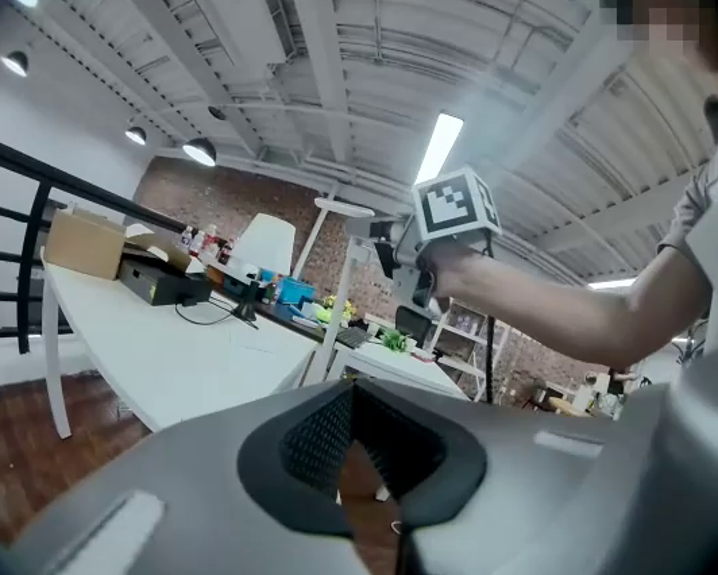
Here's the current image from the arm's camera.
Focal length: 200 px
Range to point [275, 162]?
3.38 m
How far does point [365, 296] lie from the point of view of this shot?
3.19 m
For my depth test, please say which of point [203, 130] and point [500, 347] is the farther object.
Point [203, 130]
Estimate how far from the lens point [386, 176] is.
3.17 m
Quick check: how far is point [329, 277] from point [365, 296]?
0.64 m
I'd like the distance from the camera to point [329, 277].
3.22 m
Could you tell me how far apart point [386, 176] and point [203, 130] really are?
4.14 m
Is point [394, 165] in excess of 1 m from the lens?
Yes
